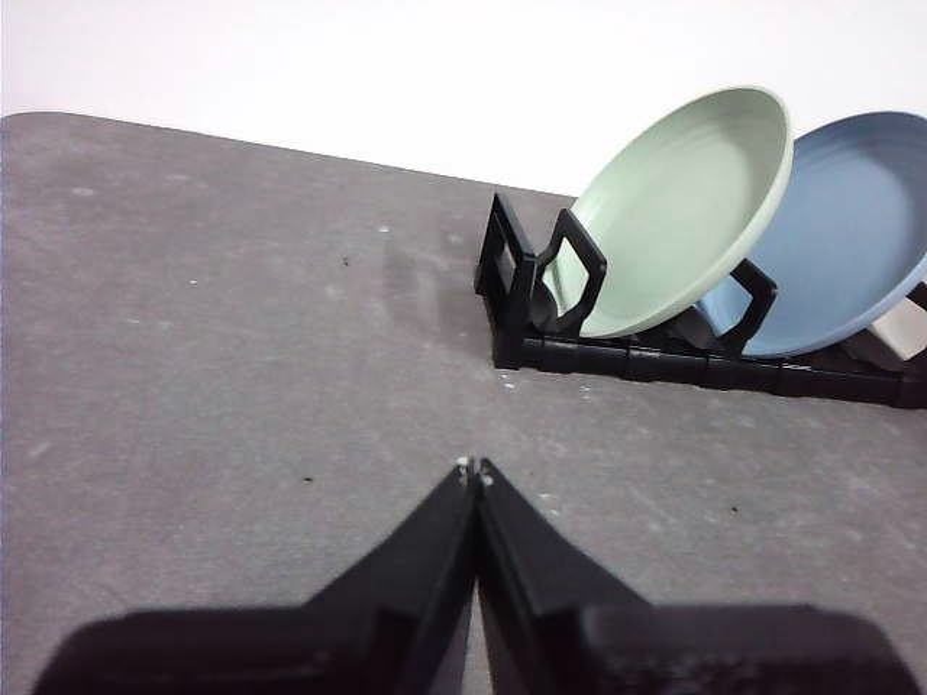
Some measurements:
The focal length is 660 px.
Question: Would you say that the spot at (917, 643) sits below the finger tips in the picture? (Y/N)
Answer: Y.

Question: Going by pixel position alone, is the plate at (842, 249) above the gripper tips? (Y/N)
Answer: Y.

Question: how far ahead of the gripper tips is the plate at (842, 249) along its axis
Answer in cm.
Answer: Approximately 34.1 cm.

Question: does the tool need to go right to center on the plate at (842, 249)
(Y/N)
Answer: Y.

